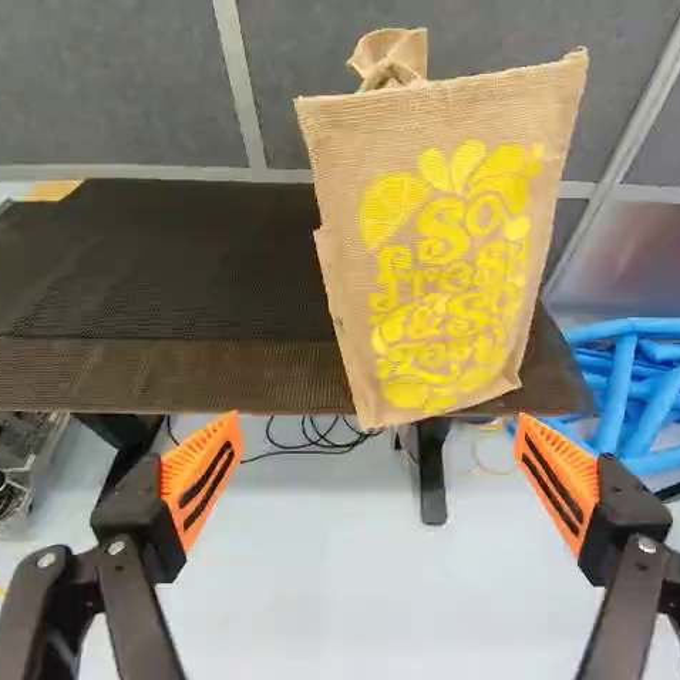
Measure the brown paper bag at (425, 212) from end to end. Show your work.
True size ≈ 31.9 cm
Edge pixels: (401, 422), (441, 81)
Apparent size = sqrt((441 - 401)^2 + (422 - 81)^2) = 343 px
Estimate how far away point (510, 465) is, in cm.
104.3
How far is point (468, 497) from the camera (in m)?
0.984
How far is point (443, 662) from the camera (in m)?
0.752
